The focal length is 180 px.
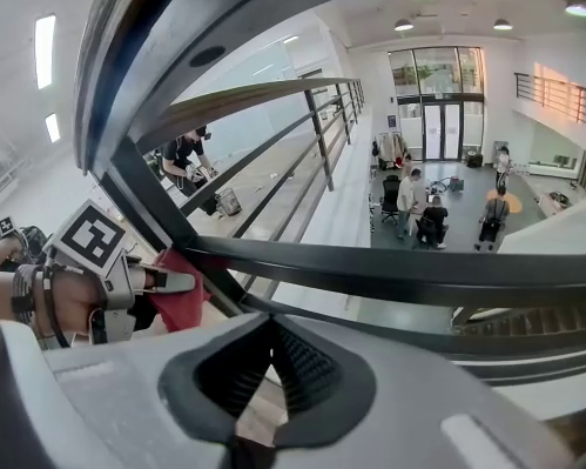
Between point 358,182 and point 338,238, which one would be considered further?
point 358,182

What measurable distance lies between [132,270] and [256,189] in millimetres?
2275

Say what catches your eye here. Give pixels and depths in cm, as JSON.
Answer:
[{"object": "cloth", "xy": [181, 296], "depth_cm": 22.2}]

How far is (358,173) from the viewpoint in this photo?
1.617m

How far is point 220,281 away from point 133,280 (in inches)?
6.58

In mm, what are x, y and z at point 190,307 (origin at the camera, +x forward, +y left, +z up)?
(233, 153, -113)

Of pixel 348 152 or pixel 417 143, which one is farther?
pixel 417 143

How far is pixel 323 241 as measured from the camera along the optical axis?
1.101 meters

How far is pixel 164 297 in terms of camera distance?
19.7cm

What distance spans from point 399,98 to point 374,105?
1.034 meters

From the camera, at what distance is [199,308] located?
0.245 m

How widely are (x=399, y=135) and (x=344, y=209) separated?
6.739m

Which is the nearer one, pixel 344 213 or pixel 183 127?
pixel 183 127

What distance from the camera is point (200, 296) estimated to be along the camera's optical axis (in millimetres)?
253

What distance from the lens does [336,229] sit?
114.8 cm

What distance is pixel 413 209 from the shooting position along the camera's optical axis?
13.309ft

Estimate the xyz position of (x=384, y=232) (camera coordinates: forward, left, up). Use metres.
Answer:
(4.454, -2.405, 0.052)

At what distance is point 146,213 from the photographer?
200 millimetres
